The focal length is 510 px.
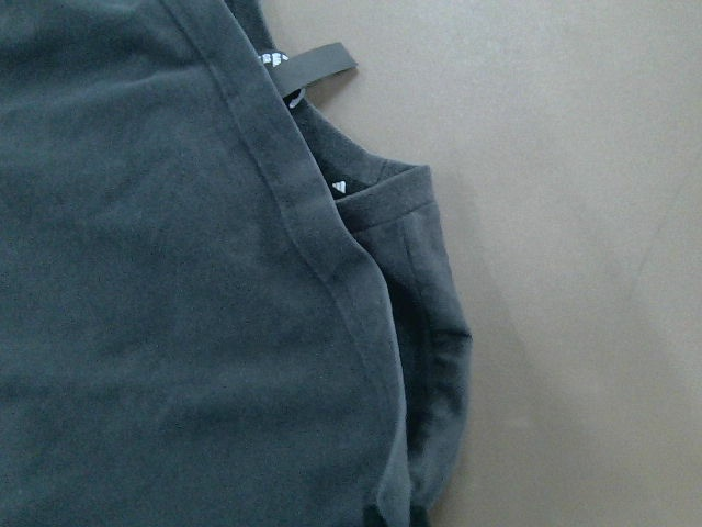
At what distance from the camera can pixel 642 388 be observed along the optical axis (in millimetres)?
176

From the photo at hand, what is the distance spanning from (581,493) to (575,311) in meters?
0.063

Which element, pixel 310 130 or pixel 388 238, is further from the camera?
pixel 310 130

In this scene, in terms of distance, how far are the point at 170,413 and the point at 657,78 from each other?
0.228 metres

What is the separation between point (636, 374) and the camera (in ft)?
0.582

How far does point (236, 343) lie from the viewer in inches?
7.72

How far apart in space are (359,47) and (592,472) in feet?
0.623

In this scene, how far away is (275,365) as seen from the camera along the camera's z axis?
19.2 centimetres

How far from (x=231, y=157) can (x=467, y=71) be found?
10.4 cm

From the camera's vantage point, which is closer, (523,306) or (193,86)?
(523,306)

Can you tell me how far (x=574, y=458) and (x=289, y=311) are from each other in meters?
0.114

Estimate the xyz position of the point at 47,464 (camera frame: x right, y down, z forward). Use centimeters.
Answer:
(-12.3, 8.2, 20.4)

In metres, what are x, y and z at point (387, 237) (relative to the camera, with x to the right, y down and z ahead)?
(0.013, -0.009, 0.189)

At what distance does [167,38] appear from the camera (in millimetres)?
220

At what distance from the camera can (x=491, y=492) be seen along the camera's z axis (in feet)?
0.591

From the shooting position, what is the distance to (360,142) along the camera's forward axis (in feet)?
0.699

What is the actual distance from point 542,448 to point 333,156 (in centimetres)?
13.6

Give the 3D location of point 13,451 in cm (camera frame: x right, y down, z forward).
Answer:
(-13.9, 7.8, 20.8)

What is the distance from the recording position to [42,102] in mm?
229

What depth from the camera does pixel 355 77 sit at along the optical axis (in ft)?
0.717

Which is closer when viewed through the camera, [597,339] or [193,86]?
[597,339]
